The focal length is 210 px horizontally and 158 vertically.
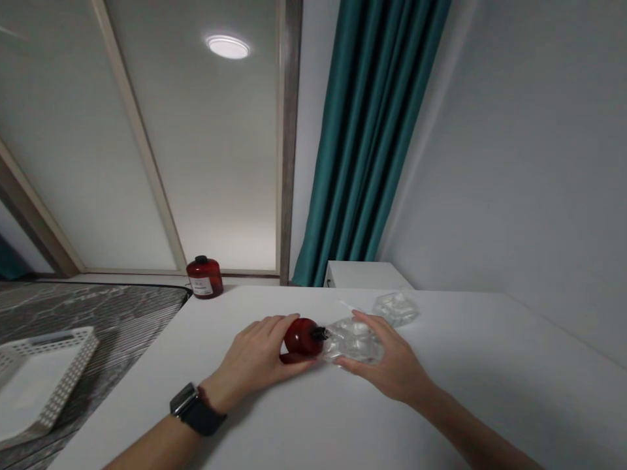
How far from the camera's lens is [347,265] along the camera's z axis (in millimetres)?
1207

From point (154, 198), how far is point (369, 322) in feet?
5.291

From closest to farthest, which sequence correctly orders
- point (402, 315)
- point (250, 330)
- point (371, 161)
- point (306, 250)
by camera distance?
point (250, 330)
point (402, 315)
point (371, 161)
point (306, 250)

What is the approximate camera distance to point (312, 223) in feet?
4.020

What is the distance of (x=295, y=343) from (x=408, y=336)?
12.56 inches

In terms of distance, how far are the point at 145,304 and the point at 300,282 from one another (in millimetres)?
967

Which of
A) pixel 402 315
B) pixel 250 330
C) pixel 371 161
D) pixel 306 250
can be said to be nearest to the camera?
pixel 250 330

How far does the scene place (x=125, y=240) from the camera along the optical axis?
154.4 centimetres

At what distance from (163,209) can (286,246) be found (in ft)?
3.042

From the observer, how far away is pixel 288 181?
1.198 m

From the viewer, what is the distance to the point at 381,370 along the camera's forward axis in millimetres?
263

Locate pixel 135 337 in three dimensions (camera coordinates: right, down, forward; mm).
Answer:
(-542, 413, 592)

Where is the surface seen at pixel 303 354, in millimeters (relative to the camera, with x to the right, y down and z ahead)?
(-15, 232, 293)

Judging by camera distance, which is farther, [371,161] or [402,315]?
[371,161]

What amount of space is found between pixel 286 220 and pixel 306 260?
38.0cm

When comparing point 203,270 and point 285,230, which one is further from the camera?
point 285,230

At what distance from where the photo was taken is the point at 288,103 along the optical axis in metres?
0.977

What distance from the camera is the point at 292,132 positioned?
104.4 centimetres

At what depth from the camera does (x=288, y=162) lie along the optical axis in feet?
3.713

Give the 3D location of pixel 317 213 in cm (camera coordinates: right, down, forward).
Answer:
(1.9, -16.4, 117.9)

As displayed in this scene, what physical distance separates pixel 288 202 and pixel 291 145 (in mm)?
399

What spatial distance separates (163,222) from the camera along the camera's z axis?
1.478 metres

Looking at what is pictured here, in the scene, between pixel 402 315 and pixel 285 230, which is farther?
pixel 285 230
